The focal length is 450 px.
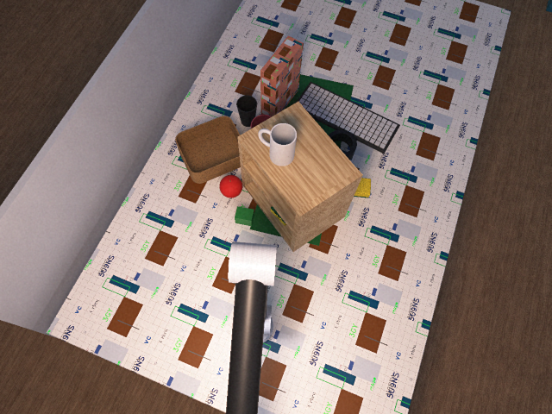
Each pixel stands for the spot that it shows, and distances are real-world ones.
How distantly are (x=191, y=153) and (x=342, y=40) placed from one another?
743mm

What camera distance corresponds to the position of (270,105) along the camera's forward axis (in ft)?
4.970

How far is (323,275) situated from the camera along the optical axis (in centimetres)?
137.4

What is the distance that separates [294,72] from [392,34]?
0.521 meters

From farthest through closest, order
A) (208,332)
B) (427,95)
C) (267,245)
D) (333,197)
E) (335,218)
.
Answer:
(427,95)
(335,218)
(208,332)
(333,197)
(267,245)

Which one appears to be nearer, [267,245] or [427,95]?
[267,245]

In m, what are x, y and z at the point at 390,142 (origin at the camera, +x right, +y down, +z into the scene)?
(0.390, -0.219, 1.550)

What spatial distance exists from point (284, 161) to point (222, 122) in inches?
18.00

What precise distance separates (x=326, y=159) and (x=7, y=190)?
6.231ft

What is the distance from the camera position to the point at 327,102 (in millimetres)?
1605

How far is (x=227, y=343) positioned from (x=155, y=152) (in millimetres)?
676

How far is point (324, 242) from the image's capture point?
4.645 ft

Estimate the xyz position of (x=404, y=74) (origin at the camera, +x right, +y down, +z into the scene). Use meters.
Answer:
(0.476, -0.492, 1.687)

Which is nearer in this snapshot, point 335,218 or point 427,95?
point 335,218

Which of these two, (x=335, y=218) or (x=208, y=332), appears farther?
(x=335, y=218)

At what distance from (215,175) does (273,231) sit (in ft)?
0.883

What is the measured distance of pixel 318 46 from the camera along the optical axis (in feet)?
5.679

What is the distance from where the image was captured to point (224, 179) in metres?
1.423

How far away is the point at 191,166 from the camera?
1.508m

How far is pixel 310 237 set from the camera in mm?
1387

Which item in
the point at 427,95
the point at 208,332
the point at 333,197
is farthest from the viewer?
the point at 427,95

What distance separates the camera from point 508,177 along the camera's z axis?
2.443 m

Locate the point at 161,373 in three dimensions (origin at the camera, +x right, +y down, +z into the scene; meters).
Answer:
(-0.315, 0.458, 1.253)
